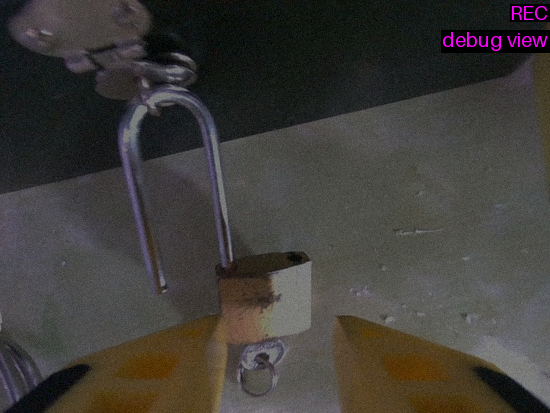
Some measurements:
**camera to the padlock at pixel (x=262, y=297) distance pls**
It's about 10.3 cm away.

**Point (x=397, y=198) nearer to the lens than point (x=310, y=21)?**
no

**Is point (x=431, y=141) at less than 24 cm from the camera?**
yes

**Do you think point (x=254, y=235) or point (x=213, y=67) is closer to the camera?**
Point (x=213, y=67) sits closer.

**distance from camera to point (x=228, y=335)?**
The depth is 10.7 cm.

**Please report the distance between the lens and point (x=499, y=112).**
It's about 12.1 cm away.

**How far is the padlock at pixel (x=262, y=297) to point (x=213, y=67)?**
It comes to 6.6 cm.

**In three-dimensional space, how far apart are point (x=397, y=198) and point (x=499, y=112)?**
My estimate is 4.8 cm.

